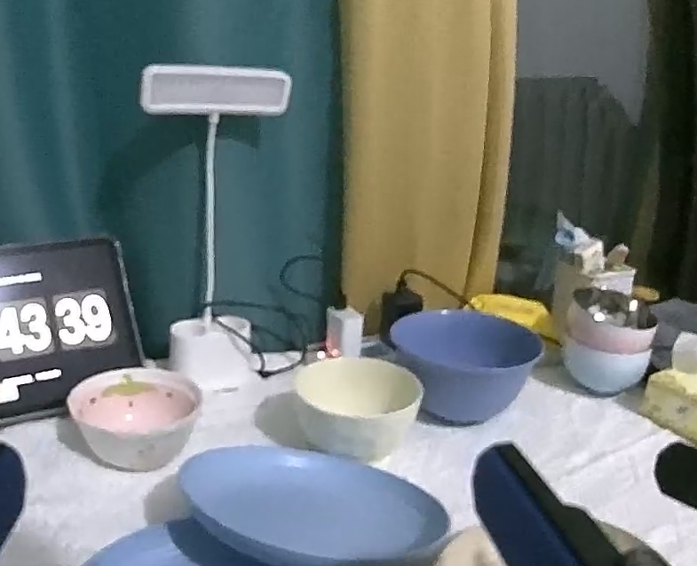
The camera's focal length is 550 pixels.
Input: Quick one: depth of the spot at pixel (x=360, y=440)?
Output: The camera is 0.447 m from the spot at pixel (x=360, y=440).
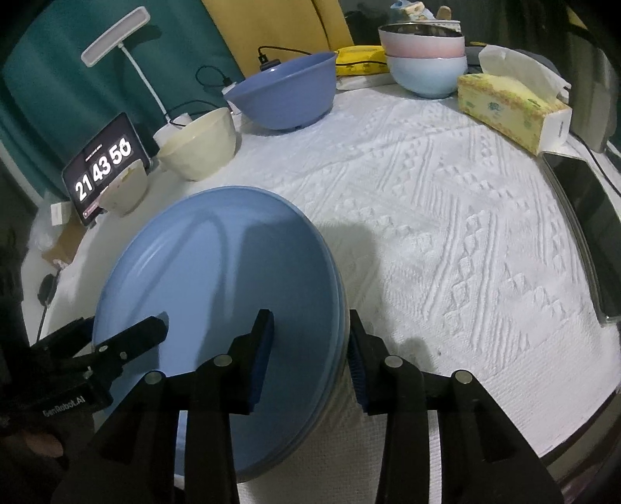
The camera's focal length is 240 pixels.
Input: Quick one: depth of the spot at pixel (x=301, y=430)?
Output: The camera is 0.078 m from the spot at pixel (x=301, y=430).
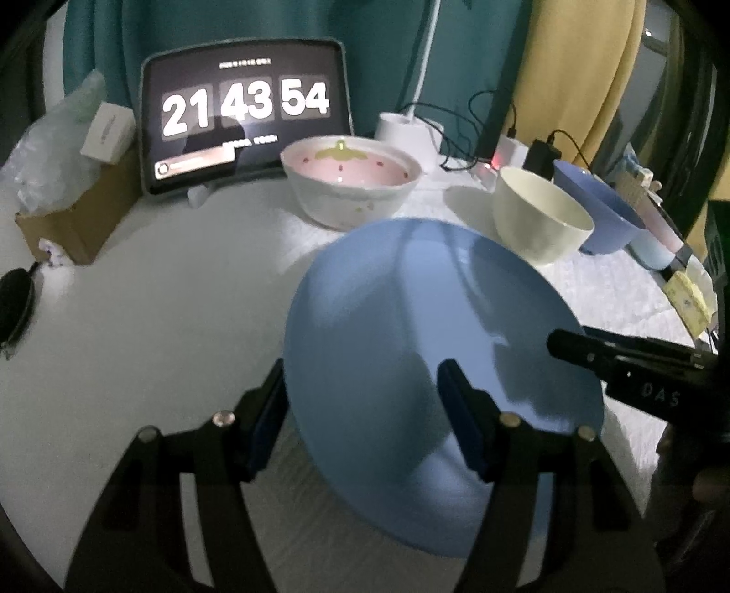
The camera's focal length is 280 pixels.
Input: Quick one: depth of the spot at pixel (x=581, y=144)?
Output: The camera is 0.350 m from the spot at pixel (x=581, y=144).
